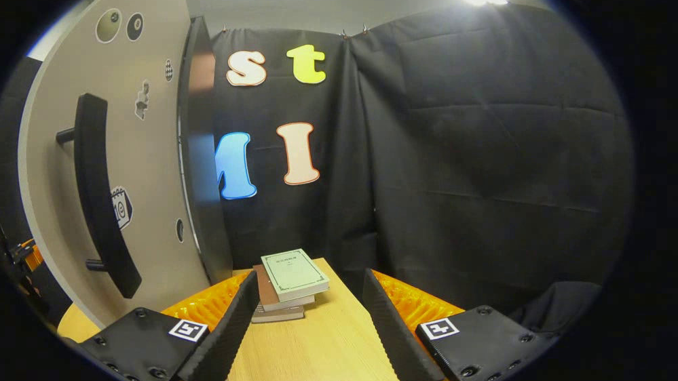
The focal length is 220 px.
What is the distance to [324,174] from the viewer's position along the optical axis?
35.33 inches

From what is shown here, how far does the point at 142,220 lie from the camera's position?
5.98 inches

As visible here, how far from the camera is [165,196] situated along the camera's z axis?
8.97 inches

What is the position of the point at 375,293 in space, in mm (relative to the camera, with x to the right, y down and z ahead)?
(26, 75, 123)

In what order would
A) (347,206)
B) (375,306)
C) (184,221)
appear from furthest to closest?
(347,206) → (184,221) → (375,306)

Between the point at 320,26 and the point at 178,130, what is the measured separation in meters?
1.12

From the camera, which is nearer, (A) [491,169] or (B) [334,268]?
(A) [491,169]

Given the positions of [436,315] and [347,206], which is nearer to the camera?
[436,315]

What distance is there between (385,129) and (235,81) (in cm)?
65.2

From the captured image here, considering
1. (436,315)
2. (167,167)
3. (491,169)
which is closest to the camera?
(436,315)

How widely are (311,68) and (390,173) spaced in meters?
0.65

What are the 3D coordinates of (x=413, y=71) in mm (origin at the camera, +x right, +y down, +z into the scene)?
(311, -517, 689)

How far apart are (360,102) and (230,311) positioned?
3.185ft

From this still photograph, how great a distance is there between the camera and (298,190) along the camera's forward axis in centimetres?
85.1

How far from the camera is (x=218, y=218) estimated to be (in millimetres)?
532

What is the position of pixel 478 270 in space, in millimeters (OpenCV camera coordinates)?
(511, 325, 607)

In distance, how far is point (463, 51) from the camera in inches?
20.58

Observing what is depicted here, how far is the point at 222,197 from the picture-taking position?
0.70m

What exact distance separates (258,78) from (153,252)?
2.800 ft

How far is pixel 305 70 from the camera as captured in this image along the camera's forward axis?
83.2 centimetres

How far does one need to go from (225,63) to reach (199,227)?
2.596ft

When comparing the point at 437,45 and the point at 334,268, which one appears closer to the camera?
the point at 437,45

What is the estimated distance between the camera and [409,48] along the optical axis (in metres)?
0.68
